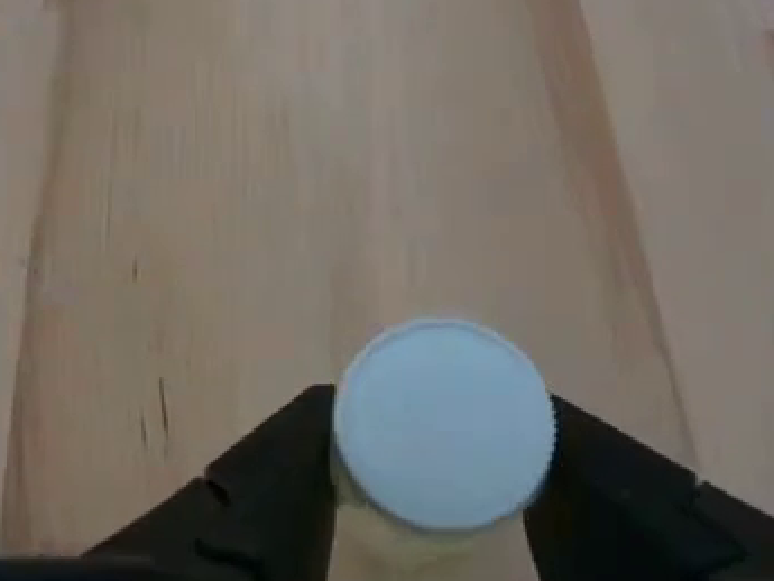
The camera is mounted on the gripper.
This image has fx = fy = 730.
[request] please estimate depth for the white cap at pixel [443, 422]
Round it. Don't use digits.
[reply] Nine centimetres
